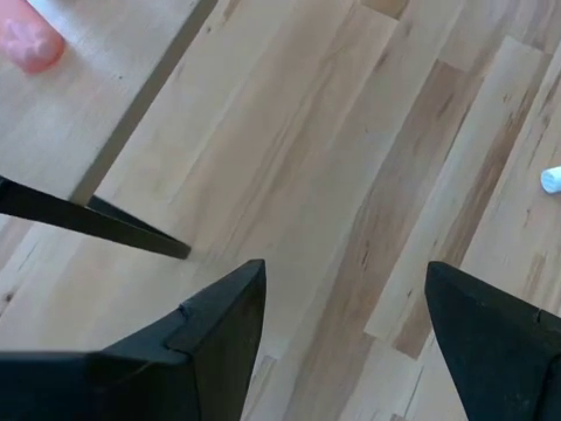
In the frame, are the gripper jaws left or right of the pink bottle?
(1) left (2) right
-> 2
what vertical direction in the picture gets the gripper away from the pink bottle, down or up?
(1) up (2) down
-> 2
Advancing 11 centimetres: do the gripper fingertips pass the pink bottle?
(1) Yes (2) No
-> 1
